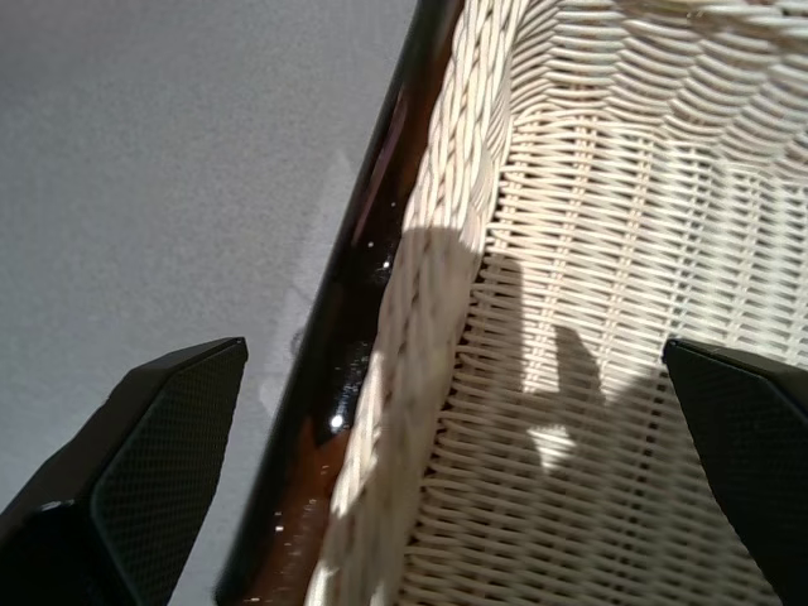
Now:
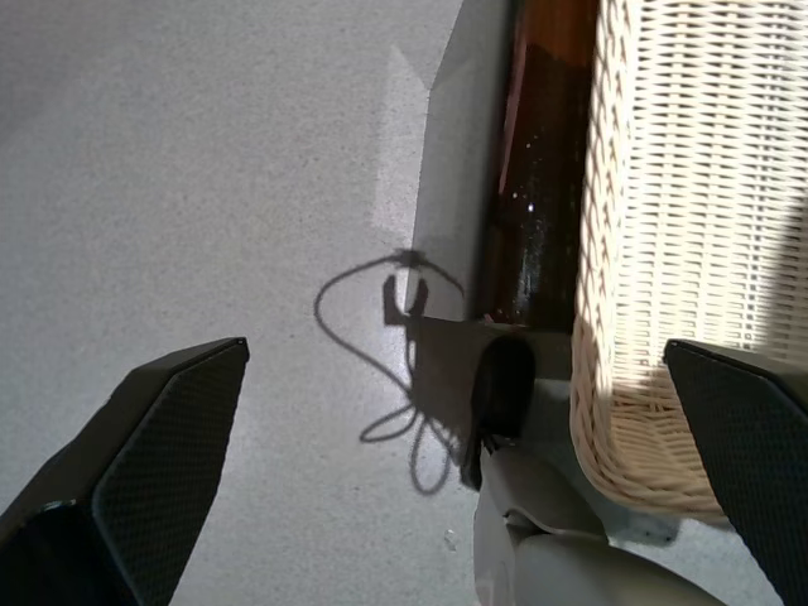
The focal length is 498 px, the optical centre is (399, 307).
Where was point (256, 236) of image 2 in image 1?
[148, 321]
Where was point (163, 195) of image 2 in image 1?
[60, 254]
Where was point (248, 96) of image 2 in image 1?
[176, 170]
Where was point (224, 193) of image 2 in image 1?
[125, 267]
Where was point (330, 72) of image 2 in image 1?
[267, 163]
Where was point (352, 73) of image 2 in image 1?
[290, 169]
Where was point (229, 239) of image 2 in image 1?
[118, 317]
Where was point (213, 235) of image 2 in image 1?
[102, 310]
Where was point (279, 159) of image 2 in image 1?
[192, 243]
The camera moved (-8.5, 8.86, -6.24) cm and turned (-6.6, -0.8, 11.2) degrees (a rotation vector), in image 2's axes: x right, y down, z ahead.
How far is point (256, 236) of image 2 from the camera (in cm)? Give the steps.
In image 1: (148, 321)
Lens distortion: small
With the camera's turn undone = (148, 321) rotated by (6.6, 0.8, -11.2) degrees = (159, 311)
Parallax in x = 159 - 256 = -97 px
Pixels from centre = 159 - 399 = -240 px
Depth = (focal length × move right - pixels from centre × move ahead) / parallax = (498 × (-8.5) - (-240) × (-6.24)) / (-97) = (-4233 - 1497.6) / (-97) = -5730.6 / (-97) = 59.1 cm
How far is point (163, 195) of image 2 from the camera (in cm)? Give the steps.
In image 1: (60, 254)
Lens distortion: small
With the camera's turn undone = (60, 254) rotated by (6.6, 0.8, -11.2) degrees = (57, 263)
Parallax in x = 57 - 163 = -106 px
Pixels from centre = 57 - 399 = -342 px
Depth = (focal length × move right - pixels from centre × move ahead) / parallax = (498 × (-8.5) - (-342) × (-6.24)) / (-106) = (-4233 - 2134.08) / (-106) = -6367.08 / (-106) = 60.1 cm
